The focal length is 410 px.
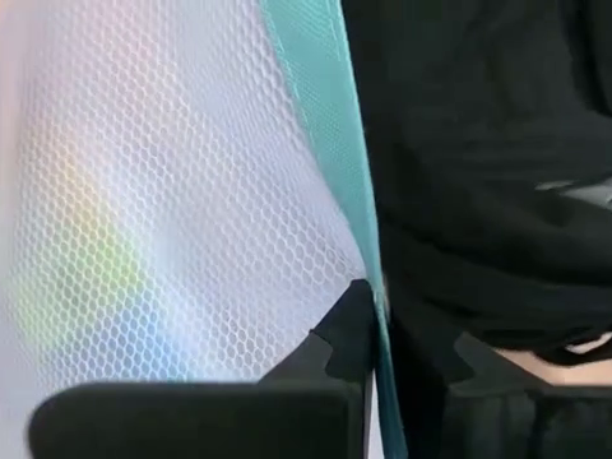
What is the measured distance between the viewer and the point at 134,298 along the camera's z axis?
0.195 m

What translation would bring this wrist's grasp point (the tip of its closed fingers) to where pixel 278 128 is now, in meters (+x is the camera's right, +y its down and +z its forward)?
(-0.031, -0.064, 0.080)

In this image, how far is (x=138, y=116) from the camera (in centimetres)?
20.4

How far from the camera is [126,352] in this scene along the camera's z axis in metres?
0.194

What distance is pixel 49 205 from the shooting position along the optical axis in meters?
0.208

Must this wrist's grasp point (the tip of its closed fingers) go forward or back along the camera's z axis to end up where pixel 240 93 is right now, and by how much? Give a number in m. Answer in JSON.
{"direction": "forward", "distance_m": 0.085}

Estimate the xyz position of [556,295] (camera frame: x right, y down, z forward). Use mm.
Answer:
(109, 29, 171)

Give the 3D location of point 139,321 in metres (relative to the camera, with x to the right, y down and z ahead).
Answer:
(-0.075, 0.042, 0.194)

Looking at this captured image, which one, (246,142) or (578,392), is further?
(246,142)

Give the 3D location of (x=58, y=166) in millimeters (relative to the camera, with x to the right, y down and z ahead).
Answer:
(-119, -31, 208)

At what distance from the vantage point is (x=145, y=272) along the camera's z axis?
19.6 centimetres

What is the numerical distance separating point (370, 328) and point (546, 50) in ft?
0.904

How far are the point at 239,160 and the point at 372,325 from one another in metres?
0.131

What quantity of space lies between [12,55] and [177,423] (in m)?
0.249

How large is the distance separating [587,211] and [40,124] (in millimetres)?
263

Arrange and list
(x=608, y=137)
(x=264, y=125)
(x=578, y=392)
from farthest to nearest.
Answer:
(x=608, y=137)
(x=264, y=125)
(x=578, y=392)

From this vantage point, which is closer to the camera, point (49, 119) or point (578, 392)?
point (578, 392)

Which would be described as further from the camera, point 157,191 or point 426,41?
point 426,41

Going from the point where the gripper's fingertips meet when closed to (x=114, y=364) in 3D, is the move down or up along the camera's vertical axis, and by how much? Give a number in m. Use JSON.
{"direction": "down", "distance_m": 0.043}

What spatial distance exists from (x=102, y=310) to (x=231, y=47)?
13.5 centimetres

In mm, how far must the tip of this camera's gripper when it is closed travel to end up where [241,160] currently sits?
109

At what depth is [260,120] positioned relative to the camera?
0.624 ft

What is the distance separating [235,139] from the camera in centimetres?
19.3

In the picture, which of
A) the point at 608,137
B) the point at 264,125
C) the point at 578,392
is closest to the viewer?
the point at 578,392

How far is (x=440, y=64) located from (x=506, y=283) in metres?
0.145

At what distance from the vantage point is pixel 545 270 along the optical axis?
0.174 m

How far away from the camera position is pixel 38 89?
213mm
